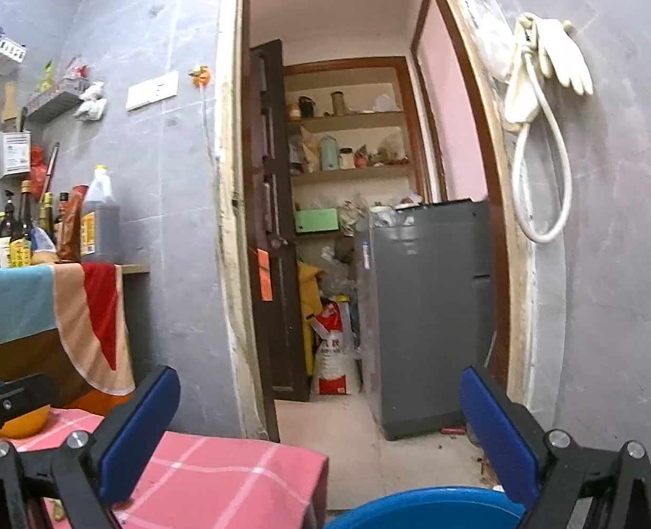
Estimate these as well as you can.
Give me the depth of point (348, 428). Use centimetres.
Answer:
121.4 cm
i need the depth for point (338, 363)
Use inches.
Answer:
62.3 in
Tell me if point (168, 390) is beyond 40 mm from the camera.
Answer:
yes
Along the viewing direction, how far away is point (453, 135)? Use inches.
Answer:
57.4 in
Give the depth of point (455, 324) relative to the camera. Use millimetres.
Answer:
1051 mm
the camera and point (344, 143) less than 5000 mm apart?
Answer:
yes
